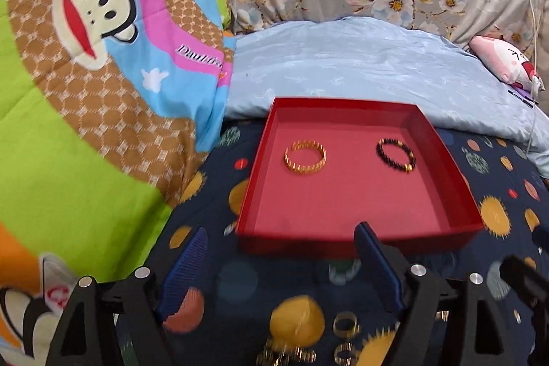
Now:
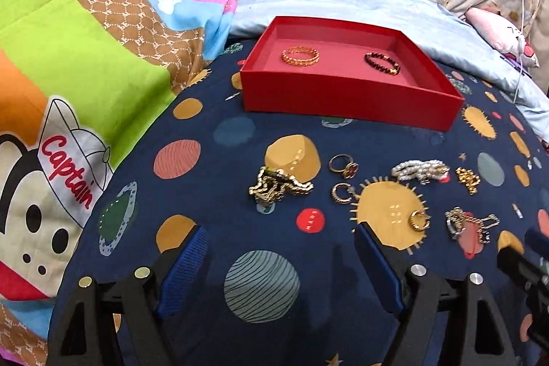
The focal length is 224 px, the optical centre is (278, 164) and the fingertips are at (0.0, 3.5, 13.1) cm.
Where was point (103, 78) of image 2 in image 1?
[89, 218]
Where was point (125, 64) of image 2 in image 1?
[109, 192]
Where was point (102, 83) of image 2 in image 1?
[89, 226]
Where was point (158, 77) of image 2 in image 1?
[148, 201]
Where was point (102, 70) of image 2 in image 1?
[85, 207]
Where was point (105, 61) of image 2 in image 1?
[87, 192]
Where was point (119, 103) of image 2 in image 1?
[112, 245]
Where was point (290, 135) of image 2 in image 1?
[295, 296]
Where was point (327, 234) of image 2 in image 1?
out of view
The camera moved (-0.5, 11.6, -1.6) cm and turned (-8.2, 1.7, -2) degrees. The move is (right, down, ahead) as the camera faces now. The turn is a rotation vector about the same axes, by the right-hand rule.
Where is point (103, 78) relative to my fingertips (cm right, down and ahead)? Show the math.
Match in image 1: (89, 218)
Lens distortion: too large to triangulate
Depth ≈ 17.0 cm
Right of the camera ≈ -18.6 cm
Down from the camera ≈ -9.2 cm
From the fingertips = (right, down, depth) - fingertips = (-18.6, -9.2, 17.0) - (0.0, 3.5, 13.1) = (-18.6, -12.7, 3.9) cm
Between the fingers? no
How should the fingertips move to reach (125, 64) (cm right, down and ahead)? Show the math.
Match in image 1: (109, 192)
Lens distortion: too large to triangulate
Depth ≈ 20.2 cm
Right of the camera ≈ -18.4 cm
Down from the camera ≈ -12.1 cm
From the fingertips = (right, down, depth) - fingertips = (-18.4, -12.1, 20.2) - (0.0, 3.5, 13.1) = (-18.4, -15.6, 7.1) cm
Between the fingers? no
